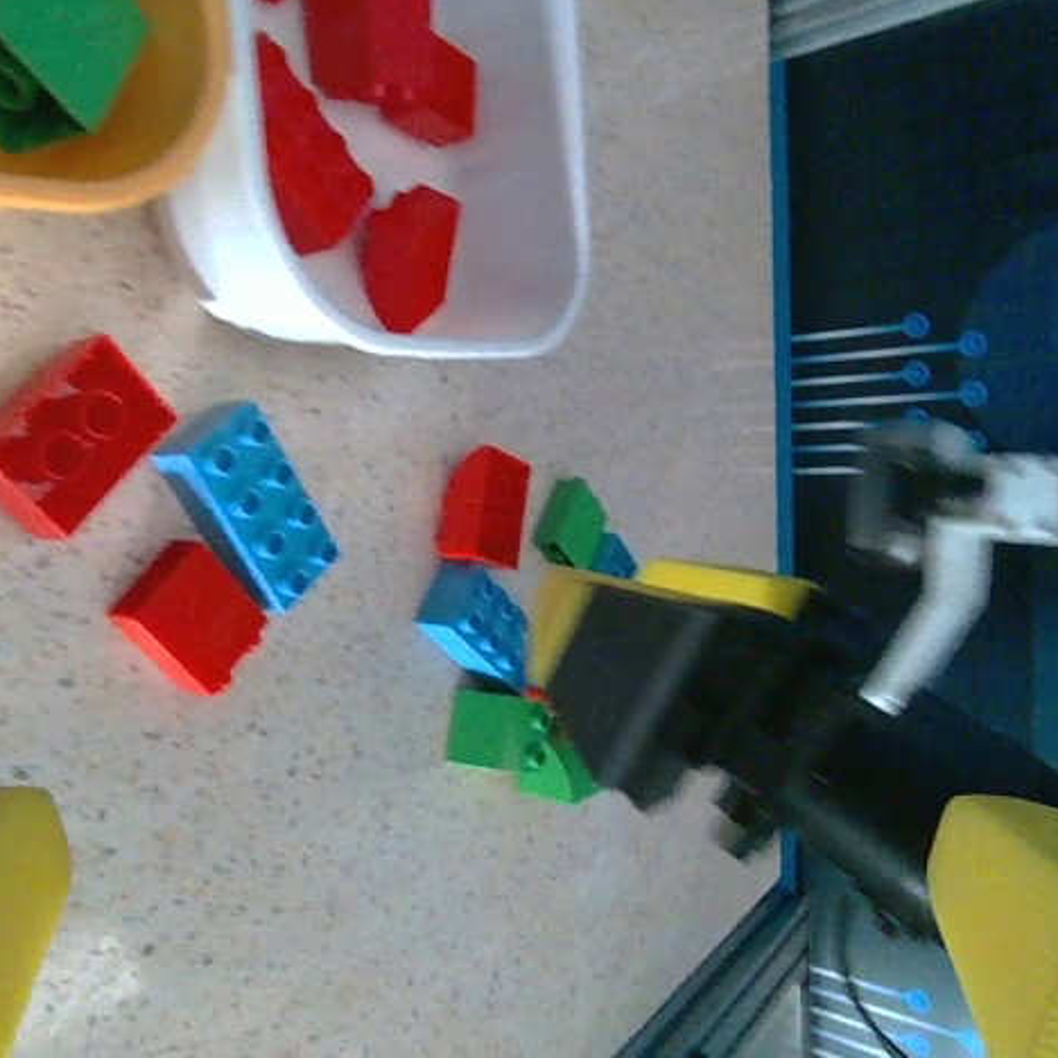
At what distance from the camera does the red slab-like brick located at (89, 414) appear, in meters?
0.234 meters
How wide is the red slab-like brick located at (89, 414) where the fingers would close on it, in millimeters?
33 millimeters
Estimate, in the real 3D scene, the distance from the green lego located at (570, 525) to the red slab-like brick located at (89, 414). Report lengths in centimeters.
24.8 centimeters
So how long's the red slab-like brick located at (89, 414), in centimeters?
5.0 centimeters
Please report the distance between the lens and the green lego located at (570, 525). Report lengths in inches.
16.9 inches
